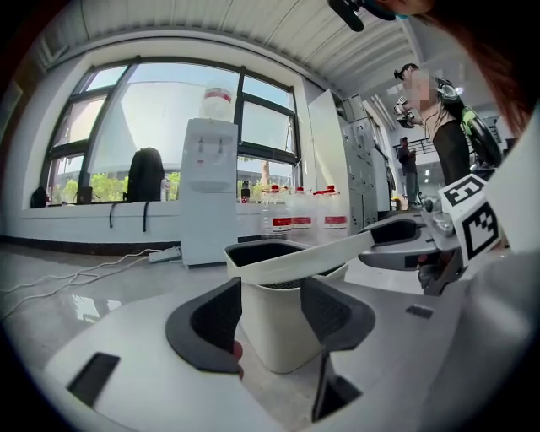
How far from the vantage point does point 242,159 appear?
1.39 meters

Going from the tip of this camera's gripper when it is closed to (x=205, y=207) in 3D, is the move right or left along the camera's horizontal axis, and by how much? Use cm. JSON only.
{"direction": "left", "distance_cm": 34.1}

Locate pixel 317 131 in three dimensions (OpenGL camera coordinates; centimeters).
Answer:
(59.0, 104.2, -138.6)

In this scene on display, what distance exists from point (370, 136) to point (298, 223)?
2029 mm

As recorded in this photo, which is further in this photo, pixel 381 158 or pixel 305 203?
pixel 381 158

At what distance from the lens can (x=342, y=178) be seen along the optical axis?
1.17m

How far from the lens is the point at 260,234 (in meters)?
1.11

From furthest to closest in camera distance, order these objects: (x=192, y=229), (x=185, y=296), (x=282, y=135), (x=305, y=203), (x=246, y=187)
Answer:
1. (x=282, y=135)
2. (x=246, y=187)
3. (x=305, y=203)
4. (x=192, y=229)
5. (x=185, y=296)

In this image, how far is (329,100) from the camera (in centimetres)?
115.6

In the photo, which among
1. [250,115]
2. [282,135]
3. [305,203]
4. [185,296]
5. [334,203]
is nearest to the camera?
[185,296]

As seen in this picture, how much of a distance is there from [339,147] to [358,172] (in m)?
0.36

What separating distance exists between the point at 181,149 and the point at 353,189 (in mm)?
1818

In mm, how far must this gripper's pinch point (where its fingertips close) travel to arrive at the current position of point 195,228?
612

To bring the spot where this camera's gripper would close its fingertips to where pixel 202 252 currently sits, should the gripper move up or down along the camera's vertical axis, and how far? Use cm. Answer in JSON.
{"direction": "down", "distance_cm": 14.7}

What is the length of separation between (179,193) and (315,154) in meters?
1.50

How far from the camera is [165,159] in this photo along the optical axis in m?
1.00

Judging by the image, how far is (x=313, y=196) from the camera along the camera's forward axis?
1120 millimetres

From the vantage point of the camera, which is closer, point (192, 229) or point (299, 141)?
point (192, 229)

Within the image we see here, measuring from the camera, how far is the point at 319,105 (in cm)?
130.1

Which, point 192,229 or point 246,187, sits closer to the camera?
point 192,229

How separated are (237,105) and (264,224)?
4.954 ft

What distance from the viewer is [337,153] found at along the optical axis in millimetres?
1192

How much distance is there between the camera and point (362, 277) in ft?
1.44

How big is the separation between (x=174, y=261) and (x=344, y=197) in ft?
4.92

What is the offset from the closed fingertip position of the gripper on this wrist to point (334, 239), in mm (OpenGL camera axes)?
(493, -146, -820)

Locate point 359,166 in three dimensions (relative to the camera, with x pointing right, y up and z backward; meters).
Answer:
(1.039, 0.552, -1.260)

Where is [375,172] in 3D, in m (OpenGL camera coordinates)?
(1.551, 0.611, -1.518)
